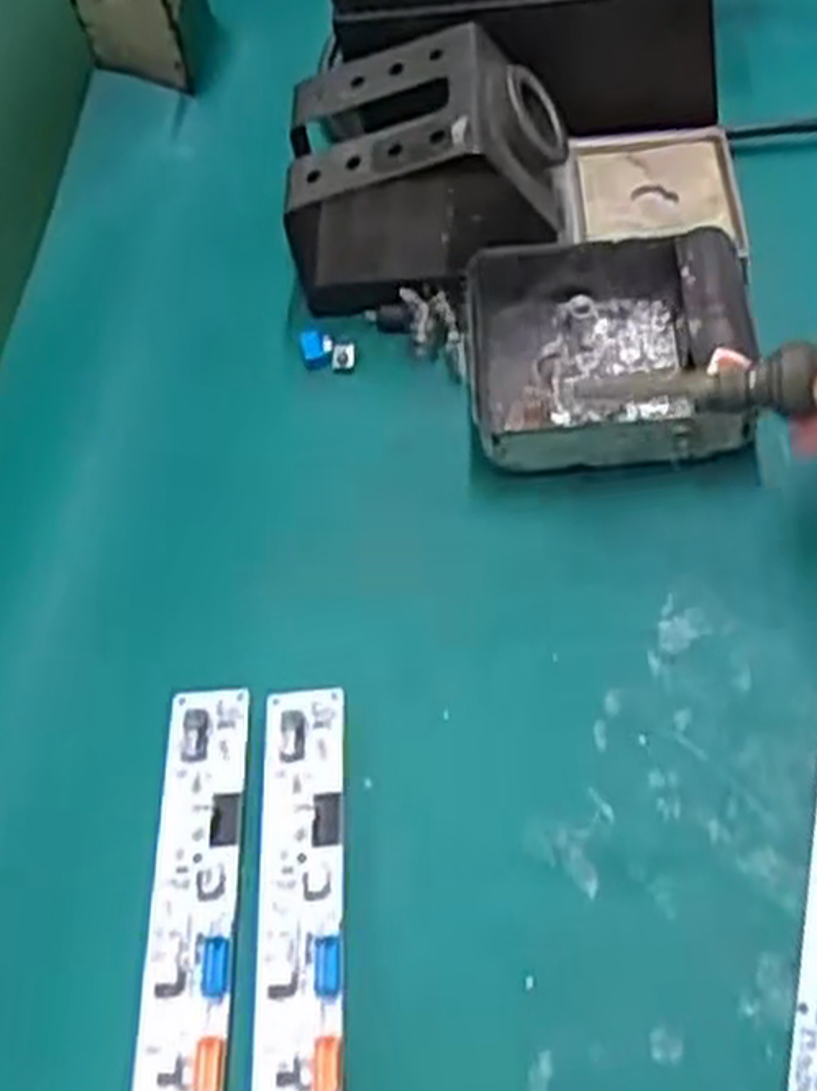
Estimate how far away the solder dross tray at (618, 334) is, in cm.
42.4
